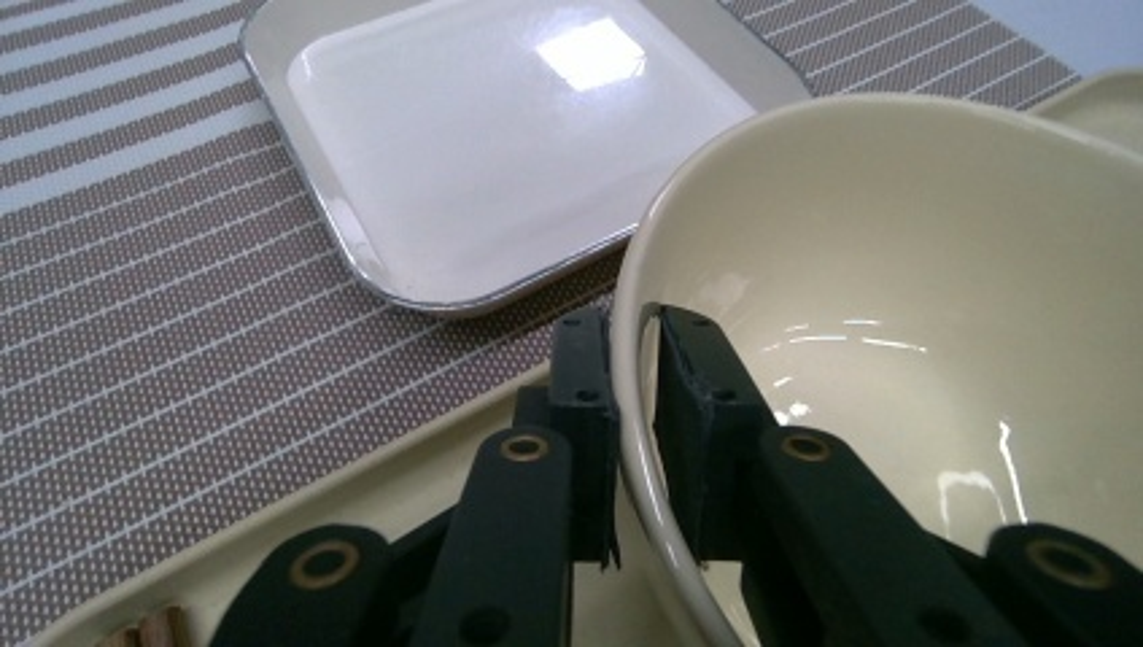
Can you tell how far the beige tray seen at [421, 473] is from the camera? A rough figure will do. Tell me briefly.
That's 14 cm.
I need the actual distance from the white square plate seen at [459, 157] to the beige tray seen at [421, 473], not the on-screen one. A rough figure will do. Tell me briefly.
That's roughly 10 cm.
